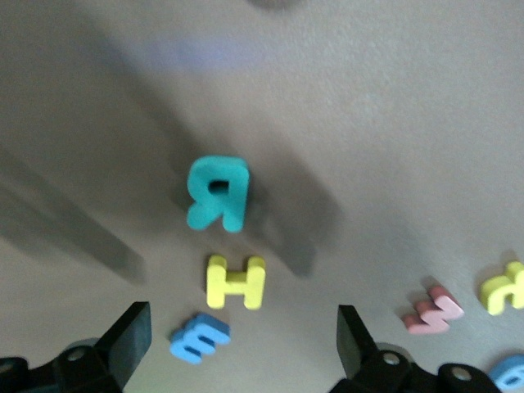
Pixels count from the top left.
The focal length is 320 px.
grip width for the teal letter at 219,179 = 1.0 inches
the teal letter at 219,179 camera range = 5.3 inches
